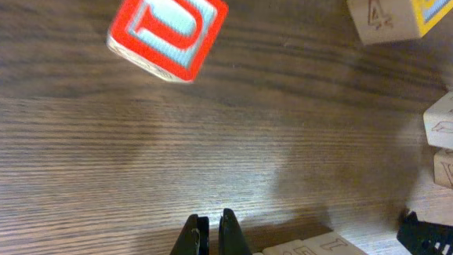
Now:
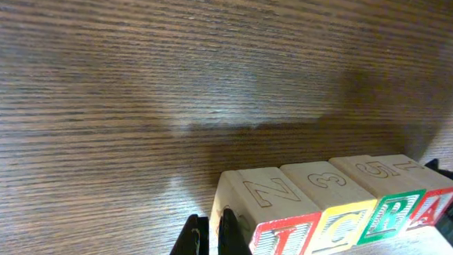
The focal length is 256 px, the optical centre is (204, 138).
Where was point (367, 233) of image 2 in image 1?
out of view
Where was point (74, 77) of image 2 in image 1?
[64, 199]
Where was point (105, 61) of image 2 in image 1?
[86, 187]
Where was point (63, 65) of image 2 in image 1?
[57, 193]
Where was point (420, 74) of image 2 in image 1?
[331, 167]
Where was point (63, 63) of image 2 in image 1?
[58, 192]
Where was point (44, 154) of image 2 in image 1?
[38, 254]
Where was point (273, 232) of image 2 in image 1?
out of view
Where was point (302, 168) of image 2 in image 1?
hidden
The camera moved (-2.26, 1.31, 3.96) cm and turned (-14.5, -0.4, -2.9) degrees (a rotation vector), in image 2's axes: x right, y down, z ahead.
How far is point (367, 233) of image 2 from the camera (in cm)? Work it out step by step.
Same point in image 1: out of view, so can't triangulate
Depth ≈ 11.5 cm
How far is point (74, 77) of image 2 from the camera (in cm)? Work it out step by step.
Same point in image 1: (64, 199)
Lens distortion: small
Corrected for the turn = (64, 199) rotated by (14.5, 0.4, 2.9) degrees = (68, 126)
Disparity in y = 126 - 77 = 49 px
Pixels from centre = 126 - 138 = -12 px
Depth = (focal length · move down - pixels from centre · move ahead) / disparity = (256 · 1.31 - (-12) · 3.96) / 49 = (335.36 - (-47.52)) / 49 = 382.88 / 49 = 7.8 cm
